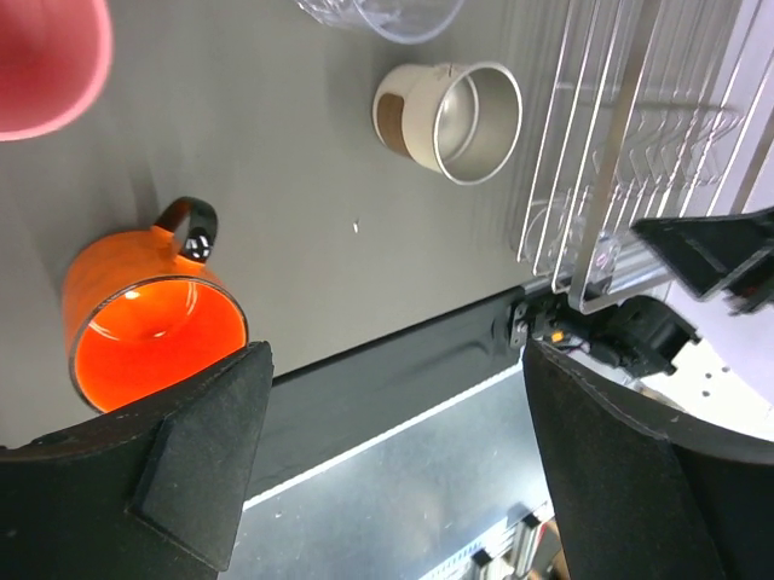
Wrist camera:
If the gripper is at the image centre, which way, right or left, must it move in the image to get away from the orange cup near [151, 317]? right
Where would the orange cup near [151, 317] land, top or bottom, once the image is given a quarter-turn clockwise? top
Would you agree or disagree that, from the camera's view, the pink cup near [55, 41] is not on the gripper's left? disagree
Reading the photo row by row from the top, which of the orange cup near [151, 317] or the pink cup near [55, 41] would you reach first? the pink cup
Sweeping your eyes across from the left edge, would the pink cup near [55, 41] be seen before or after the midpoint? before
